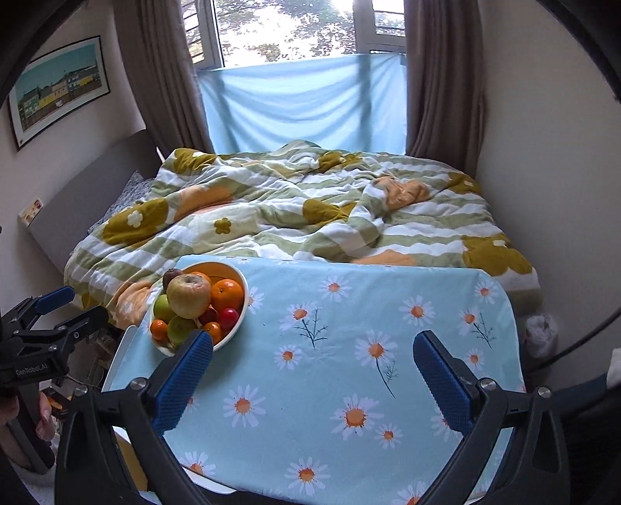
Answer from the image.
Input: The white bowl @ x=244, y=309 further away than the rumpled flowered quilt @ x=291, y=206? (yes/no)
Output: No
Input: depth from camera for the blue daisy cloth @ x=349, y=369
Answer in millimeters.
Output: 311
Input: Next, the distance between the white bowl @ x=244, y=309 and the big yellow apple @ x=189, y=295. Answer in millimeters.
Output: 88
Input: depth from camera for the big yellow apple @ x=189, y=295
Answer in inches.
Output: 12.0
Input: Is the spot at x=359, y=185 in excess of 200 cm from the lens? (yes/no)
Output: No
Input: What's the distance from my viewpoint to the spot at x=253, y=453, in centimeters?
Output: 23.6
